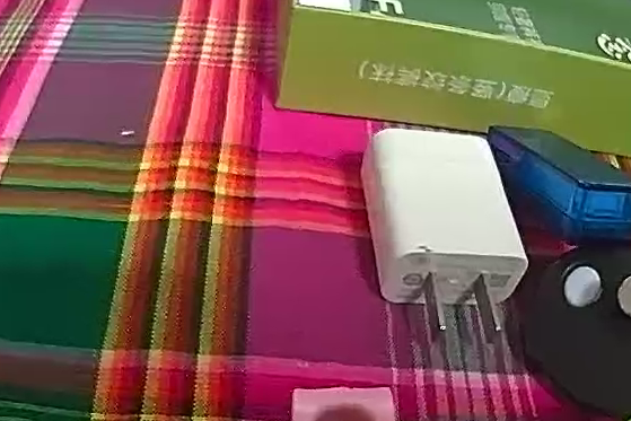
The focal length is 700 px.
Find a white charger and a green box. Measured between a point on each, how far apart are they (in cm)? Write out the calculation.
White charger: pixel (440, 217), depth: about 15.2 cm
Green box: pixel (446, 3), depth: about 25.1 cm
Offset across the image: about 9.8 cm
Depth offset = 25.1 - 15.2 = 9.9 cm
Straight-line distance = sqrt(offset across the image^2 + depth offset^2) = sqrt(9.8^2 + 9.9^2) = 13.9 cm
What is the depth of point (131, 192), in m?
0.169
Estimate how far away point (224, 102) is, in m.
0.196
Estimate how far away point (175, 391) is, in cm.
13.8
